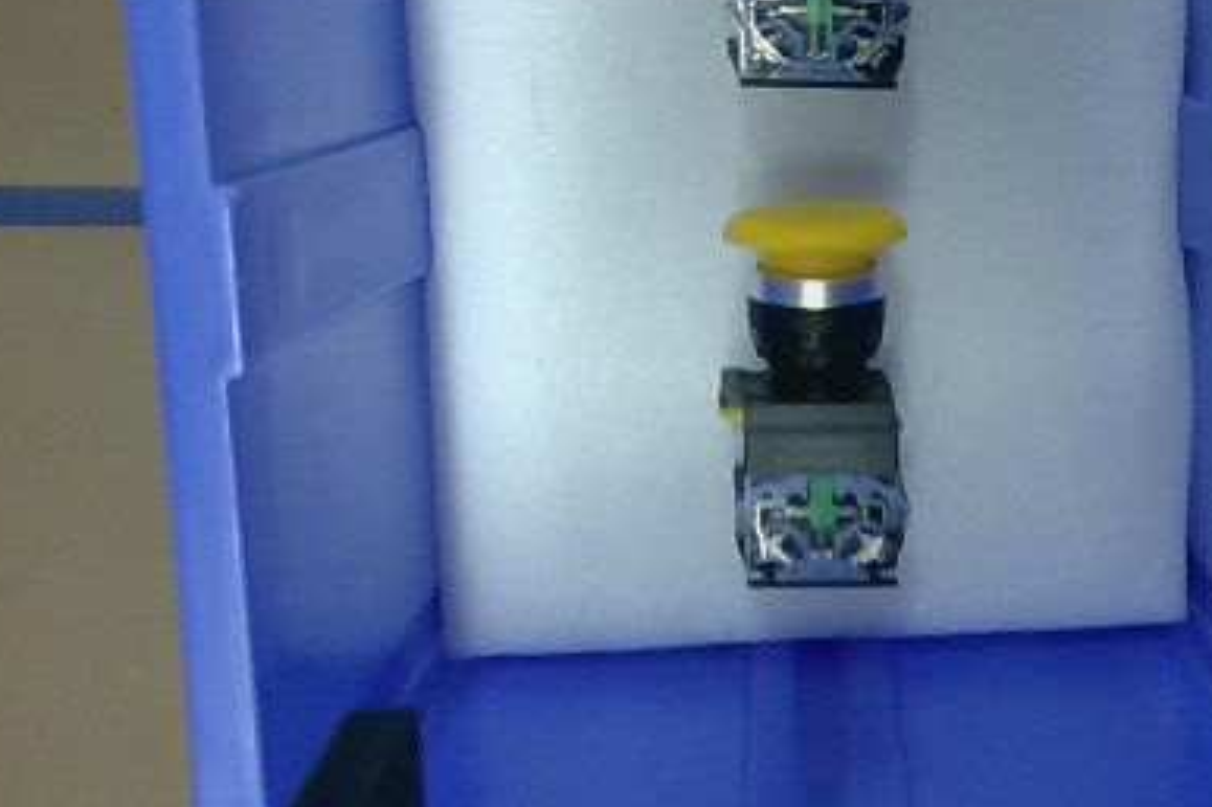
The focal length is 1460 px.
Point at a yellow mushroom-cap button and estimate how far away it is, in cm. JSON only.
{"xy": [808, 240], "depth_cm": 27.4}
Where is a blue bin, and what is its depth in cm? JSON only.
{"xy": [1081, 789], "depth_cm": 26.8}
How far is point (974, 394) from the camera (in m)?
0.304
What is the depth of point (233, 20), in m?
0.223
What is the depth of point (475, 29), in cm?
29.4
